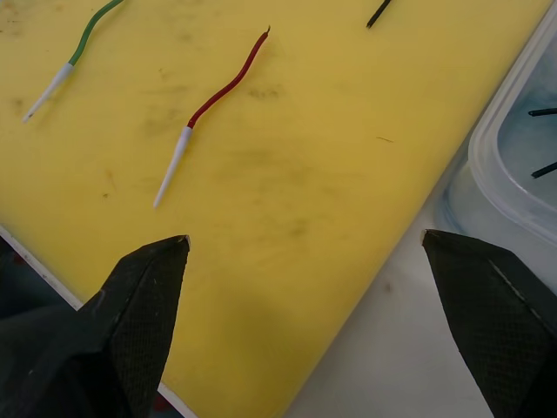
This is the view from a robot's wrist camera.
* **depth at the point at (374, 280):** 0.141m
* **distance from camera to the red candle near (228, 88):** 0.179m
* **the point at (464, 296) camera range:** 0.082m
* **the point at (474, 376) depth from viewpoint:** 0.078m
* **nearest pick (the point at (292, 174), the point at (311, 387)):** The point at (311, 387)
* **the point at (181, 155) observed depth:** 0.165m
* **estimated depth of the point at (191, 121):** 0.170m
